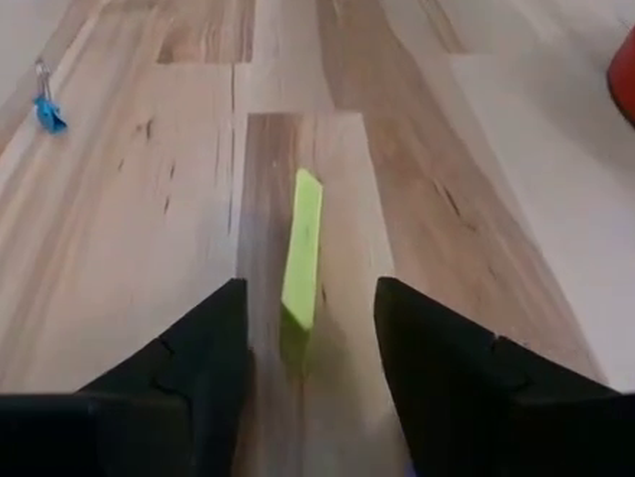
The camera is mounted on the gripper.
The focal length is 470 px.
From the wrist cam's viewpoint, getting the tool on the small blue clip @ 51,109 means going up.
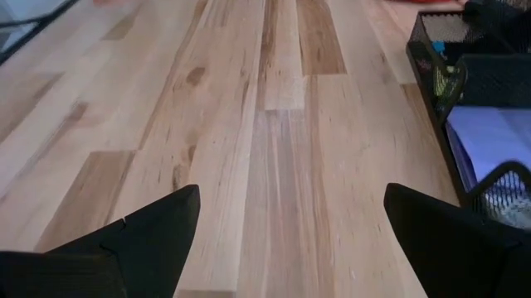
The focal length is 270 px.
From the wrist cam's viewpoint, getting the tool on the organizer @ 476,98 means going up.
